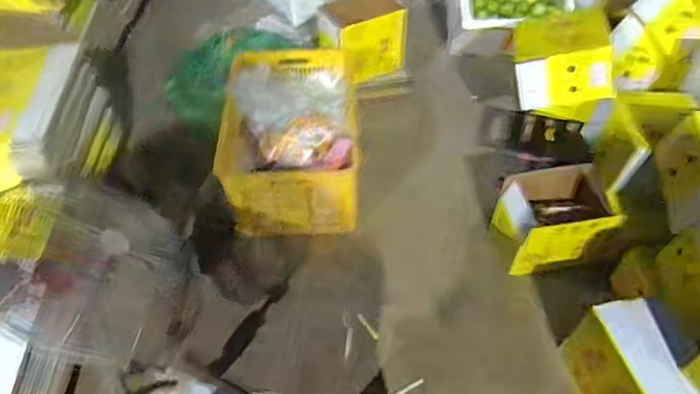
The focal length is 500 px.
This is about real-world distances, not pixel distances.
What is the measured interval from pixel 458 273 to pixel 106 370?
40.99 inches

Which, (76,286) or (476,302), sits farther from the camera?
(476,302)

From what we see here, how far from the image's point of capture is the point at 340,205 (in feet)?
5.206

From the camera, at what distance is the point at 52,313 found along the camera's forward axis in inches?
46.99

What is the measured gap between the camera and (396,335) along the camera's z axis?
150.5 cm

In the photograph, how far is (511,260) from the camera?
5.018ft

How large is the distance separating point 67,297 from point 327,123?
857 mm

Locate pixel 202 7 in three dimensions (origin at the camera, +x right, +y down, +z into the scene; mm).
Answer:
(-794, -1019, 2672)

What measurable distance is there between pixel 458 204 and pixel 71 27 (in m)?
1.546

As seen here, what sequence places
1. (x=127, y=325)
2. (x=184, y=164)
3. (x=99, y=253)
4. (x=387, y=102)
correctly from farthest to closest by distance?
(x=387, y=102) > (x=184, y=164) > (x=127, y=325) > (x=99, y=253)

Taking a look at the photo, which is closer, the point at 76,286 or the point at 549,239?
the point at 76,286

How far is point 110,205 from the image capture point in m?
1.483

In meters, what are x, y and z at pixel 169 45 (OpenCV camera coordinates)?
(-0.964, -0.810, 2.661)

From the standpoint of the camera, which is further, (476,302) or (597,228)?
(476,302)

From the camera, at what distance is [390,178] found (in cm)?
203.4

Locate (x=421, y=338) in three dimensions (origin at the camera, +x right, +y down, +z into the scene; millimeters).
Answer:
(215, 427, 1502)

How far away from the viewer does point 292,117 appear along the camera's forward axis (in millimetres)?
1552

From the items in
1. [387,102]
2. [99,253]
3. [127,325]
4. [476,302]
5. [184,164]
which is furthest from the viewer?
[387,102]

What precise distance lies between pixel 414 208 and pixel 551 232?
42.9 centimetres

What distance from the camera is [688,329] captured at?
1306 millimetres

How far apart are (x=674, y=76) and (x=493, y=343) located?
3.913ft

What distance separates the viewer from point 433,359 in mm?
1478

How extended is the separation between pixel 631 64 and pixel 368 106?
100.7cm
